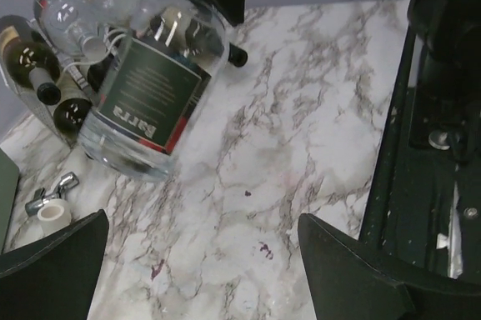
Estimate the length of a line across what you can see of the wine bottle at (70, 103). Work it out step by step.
Physical size ≈ 8.6 cm
Opposite edges: (58, 131), (79, 87)
Size in the image = √((79 - 58)² + (131 - 87)²) = 49 px
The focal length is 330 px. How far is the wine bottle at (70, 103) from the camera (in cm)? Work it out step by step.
Depth = focal length · physical size / size in the image = 330 · 8.6 / 49 = 57.9 cm
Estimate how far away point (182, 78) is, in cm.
26.9
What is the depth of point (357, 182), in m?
0.388
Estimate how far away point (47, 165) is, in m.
0.585
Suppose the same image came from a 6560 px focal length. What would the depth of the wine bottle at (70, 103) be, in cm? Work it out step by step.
Depth = focal length · physical size / size in the image = 6560 · 8.6 / 49 = 1151.3 cm
